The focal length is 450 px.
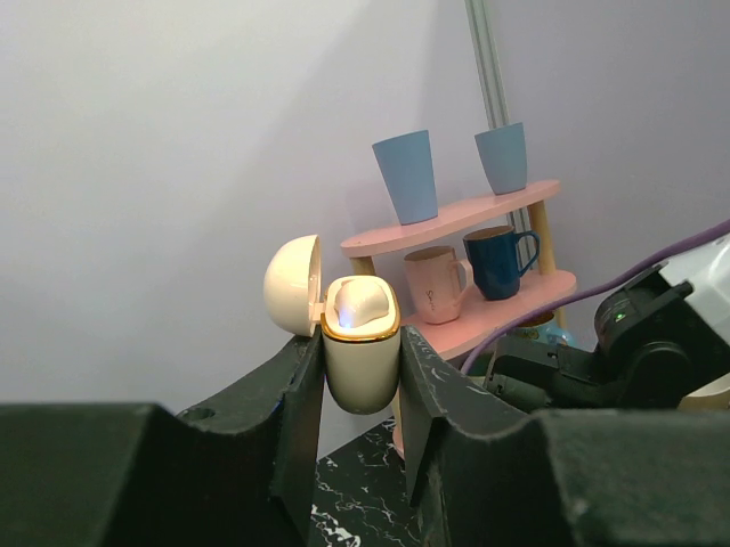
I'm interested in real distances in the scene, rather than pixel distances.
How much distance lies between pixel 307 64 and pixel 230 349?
1.550ft

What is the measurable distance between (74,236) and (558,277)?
74.8 cm

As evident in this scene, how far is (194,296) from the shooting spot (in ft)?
2.129

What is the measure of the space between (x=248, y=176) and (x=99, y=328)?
29.8cm

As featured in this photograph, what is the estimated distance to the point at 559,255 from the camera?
0.921m

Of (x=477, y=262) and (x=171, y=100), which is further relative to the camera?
(x=477, y=262)

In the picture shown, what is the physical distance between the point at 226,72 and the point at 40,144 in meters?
0.264

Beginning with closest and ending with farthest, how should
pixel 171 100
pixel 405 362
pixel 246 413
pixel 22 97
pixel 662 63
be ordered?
pixel 246 413, pixel 405 362, pixel 22 97, pixel 171 100, pixel 662 63

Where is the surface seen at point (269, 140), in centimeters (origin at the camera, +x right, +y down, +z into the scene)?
(-15.2, -21.5, 69.5)

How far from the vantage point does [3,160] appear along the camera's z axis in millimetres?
522

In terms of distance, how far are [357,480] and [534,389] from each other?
463 millimetres

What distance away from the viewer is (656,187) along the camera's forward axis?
2.404ft

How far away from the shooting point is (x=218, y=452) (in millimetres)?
46

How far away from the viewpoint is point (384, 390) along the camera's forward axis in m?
0.123

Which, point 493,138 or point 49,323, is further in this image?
point 493,138

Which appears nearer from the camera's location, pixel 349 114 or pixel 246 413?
pixel 246 413

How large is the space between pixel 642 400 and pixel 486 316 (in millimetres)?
417

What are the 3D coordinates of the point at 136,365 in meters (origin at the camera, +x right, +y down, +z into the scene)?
(-0.319, 0.122, 0.612)

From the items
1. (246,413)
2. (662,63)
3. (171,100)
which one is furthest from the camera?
(662,63)

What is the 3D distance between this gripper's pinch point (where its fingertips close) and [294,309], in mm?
38

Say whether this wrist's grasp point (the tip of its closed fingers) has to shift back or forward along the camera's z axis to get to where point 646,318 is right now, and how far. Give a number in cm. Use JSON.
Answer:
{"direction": "forward", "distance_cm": 12.2}

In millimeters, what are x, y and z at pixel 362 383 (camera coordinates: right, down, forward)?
(-1, 29, 120)

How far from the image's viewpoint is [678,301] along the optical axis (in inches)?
10.35

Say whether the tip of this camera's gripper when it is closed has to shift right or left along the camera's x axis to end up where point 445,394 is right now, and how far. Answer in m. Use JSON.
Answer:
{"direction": "right", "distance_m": 0.017}

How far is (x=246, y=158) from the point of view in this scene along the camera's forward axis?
678 mm

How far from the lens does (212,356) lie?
0.668 meters

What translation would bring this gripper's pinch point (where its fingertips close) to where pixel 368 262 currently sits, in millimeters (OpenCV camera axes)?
(5, -40, 469)
